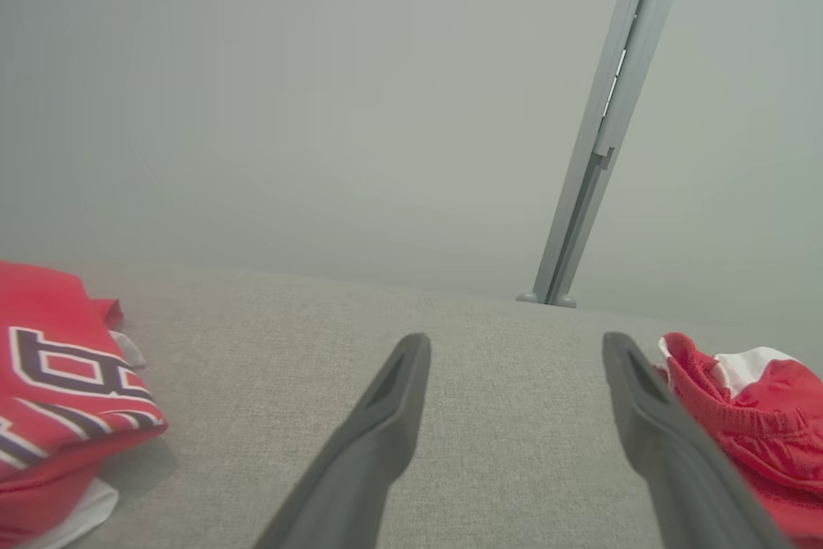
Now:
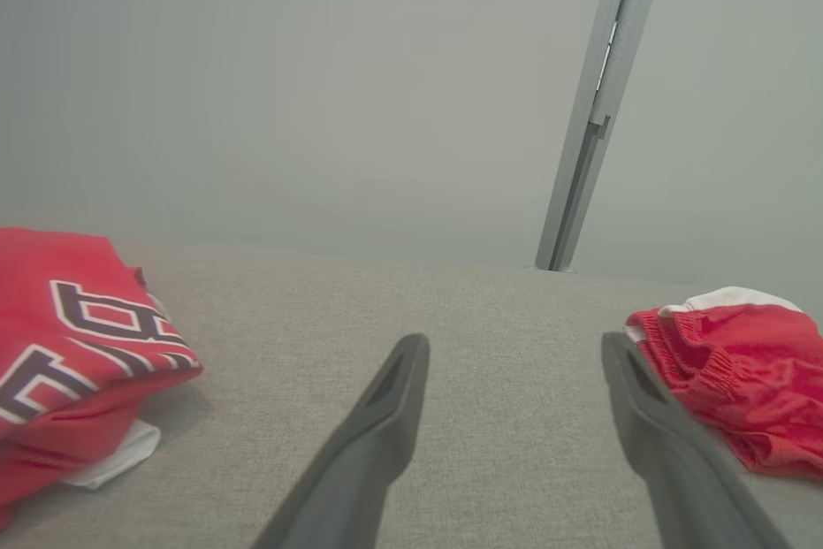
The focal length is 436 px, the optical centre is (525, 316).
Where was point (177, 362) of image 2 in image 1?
[138, 422]
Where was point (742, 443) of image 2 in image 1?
hidden
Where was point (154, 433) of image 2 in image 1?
[111, 495]
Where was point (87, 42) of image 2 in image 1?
[87, 54]
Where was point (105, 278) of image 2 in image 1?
[71, 324]
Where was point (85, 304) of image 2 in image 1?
[45, 354]
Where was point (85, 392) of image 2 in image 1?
[32, 461]
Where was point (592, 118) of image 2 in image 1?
[596, 148]
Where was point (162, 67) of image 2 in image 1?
[162, 82]
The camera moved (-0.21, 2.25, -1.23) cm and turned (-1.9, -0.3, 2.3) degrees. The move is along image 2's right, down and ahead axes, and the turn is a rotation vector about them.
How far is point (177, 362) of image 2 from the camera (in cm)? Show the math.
Same point in image 1: (138, 422)
Lens distortion: too large to triangulate
Depth by eye ≈ 17.9 cm
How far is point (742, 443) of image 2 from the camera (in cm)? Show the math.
Same point in image 1: hidden, so can't triangulate
Depth by eye ≈ 25.4 cm
